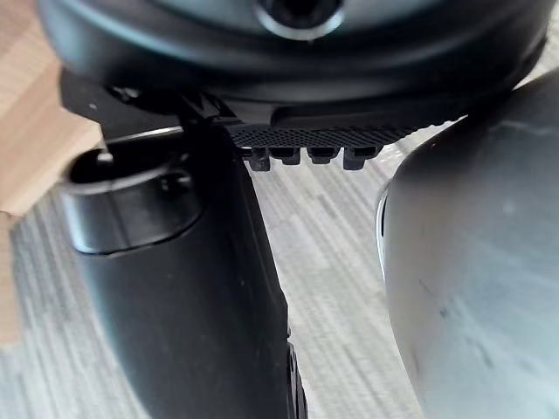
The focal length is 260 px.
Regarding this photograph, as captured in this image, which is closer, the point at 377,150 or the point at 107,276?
the point at 107,276

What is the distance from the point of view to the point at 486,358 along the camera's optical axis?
0.157 ft

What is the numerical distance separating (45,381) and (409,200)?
4.287ft

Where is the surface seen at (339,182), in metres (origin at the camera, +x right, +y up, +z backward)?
(0.129, 0.076, -0.613)

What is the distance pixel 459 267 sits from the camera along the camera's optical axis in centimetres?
5.5

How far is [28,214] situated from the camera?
1.021 metres

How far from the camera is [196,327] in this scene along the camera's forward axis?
47 mm

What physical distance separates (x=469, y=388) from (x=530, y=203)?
0.128 feet

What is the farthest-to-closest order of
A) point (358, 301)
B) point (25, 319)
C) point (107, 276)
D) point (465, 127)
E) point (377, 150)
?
1. point (25, 319)
2. point (358, 301)
3. point (377, 150)
4. point (465, 127)
5. point (107, 276)

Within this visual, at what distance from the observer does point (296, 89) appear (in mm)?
55

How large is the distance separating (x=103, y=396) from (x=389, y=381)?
0.822 meters

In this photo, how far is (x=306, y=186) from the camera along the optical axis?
2.100ft

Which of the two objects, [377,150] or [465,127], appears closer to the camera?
[465,127]

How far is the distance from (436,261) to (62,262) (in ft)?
3.908

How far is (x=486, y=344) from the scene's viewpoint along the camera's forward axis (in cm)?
4.6

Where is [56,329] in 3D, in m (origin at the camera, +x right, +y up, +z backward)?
(-0.779, -0.390, -0.886)

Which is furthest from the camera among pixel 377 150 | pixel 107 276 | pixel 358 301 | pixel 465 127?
pixel 358 301

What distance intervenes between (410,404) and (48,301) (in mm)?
1154

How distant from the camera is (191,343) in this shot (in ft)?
0.156

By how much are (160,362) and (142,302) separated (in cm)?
1.4

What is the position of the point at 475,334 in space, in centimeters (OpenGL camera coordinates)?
(3.5, -2.2, -4.8)

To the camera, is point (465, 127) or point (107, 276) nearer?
point (107, 276)

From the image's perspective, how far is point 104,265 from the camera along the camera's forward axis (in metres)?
0.041
